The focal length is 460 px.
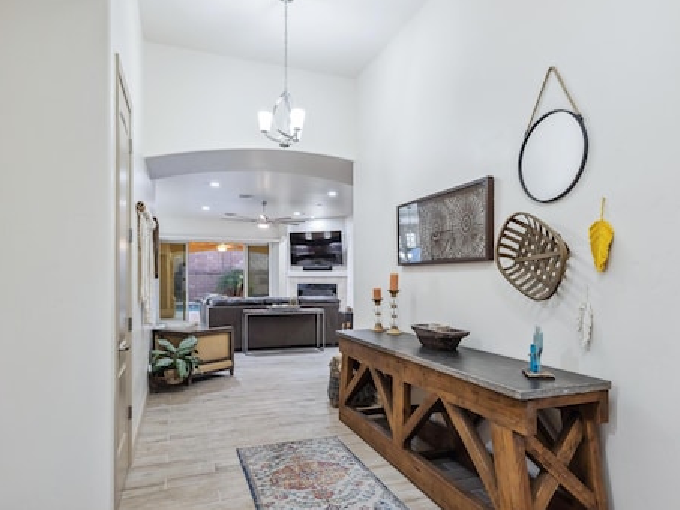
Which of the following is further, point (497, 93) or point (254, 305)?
point (254, 305)

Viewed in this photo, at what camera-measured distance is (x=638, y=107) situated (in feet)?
6.45

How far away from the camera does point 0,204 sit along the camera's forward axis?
2212 mm

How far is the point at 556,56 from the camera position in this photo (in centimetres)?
245

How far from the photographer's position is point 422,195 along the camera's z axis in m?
3.80

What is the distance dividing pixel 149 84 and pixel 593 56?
4035mm

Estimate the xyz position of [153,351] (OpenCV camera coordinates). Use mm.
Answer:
(-2110, 1114, 5466)

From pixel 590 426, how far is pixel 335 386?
283 centimetres

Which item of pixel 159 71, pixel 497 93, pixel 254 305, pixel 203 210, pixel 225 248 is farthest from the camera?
pixel 225 248

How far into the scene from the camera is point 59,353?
2257 mm

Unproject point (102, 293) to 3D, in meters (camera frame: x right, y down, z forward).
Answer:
(-1.14, 0.19, 2.34)

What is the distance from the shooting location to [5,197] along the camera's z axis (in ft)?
7.29

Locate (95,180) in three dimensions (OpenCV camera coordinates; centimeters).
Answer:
(-117, -35, 234)

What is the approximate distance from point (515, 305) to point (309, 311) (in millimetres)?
5698

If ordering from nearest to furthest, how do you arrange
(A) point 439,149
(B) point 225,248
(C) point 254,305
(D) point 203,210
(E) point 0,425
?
(E) point 0,425
(A) point 439,149
(C) point 254,305
(D) point 203,210
(B) point 225,248

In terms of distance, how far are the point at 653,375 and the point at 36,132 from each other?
2.94 m

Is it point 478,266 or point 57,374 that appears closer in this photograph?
point 57,374

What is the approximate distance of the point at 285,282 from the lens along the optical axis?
493 inches

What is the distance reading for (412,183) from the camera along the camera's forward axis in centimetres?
397

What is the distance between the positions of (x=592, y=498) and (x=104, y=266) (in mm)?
2529

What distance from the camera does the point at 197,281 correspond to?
44.3ft

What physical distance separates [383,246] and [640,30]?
2.84 metres
